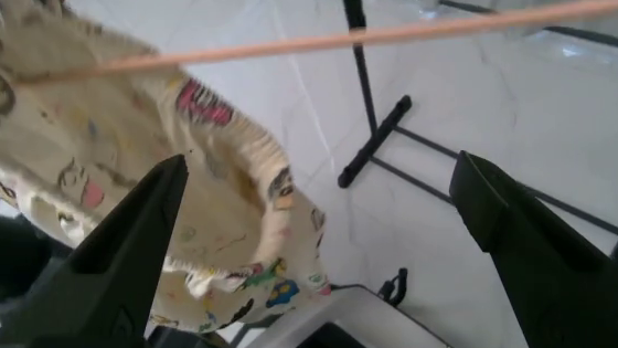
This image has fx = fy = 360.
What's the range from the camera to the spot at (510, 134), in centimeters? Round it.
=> around 116 centimeters
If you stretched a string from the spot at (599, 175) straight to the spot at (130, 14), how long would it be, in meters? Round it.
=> around 2.36 meters
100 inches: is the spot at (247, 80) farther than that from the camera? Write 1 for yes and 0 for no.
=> 0
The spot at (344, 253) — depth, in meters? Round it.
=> around 1.10 meters
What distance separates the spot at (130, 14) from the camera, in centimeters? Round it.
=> around 208 centimeters
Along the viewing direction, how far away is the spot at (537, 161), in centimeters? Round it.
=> around 109 centimeters
